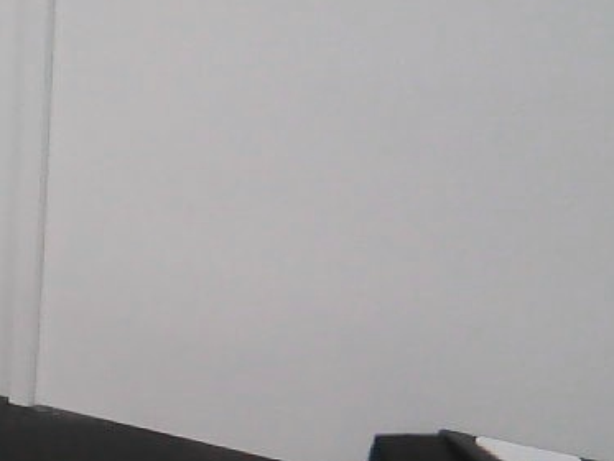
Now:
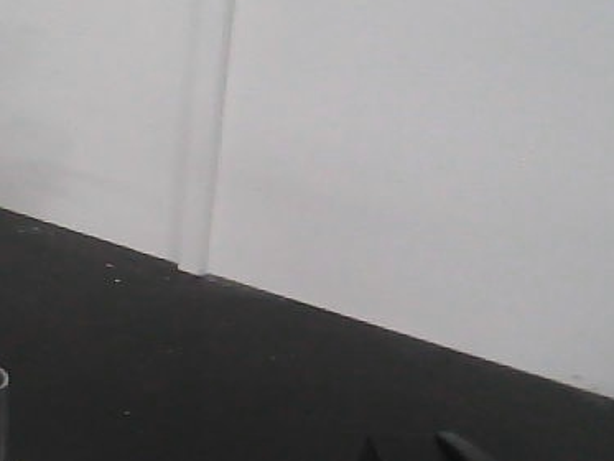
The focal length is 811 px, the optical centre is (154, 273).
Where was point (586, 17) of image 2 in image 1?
[321, 179]
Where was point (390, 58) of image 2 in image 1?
[179, 211]
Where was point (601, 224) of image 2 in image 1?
[353, 339]
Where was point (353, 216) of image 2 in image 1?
[161, 344]
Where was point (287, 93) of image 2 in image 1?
[96, 241]
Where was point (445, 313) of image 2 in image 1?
[244, 422]
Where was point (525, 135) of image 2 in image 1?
[289, 271]
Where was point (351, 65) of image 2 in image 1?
[148, 217]
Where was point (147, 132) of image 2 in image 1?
out of view
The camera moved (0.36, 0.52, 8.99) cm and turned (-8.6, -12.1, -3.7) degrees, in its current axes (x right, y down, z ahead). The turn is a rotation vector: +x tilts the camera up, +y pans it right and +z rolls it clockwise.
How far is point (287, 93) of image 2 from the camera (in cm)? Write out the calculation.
Same point in image 1: (96, 241)
Lens distortion: small
With the camera's turn undone = (96, 241) rotated by (8.6, 12.1, 3.7) degrees = (275, 118)
Disparity in y = 118 - 93 = 25 px
Pixels from centre = 118 - 273 = -155 px
Depth = (focal length · move down - pixels from centre · move ahead) / disparity = (811 · 0.52 - (-155) · 8.99) / 25 = (421.72 - (-1393.45)) / 25 = 1815.17 / 25 = 72.6 cm
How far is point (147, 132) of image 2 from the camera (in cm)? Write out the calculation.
Same point in image 1: out of view, so can't triangulate
Depth ≈ 83.0 cm
